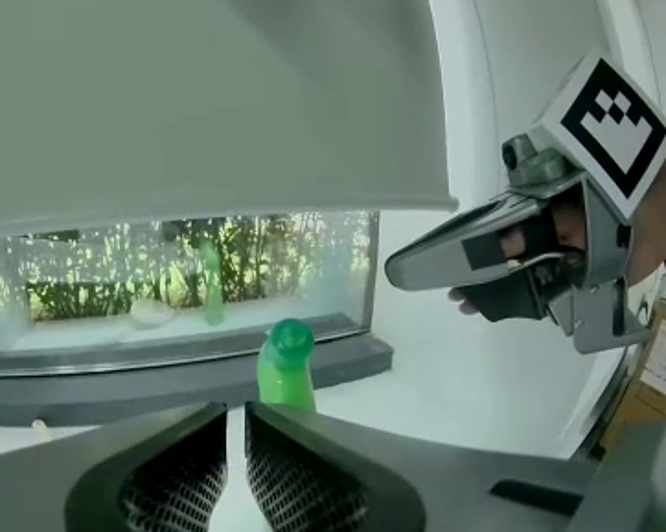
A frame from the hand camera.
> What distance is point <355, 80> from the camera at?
276 mm
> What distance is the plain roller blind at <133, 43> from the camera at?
163 mm
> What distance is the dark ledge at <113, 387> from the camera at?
307 mm
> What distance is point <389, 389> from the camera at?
490 mm
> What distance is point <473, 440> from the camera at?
396 mm
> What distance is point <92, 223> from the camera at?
179 mm
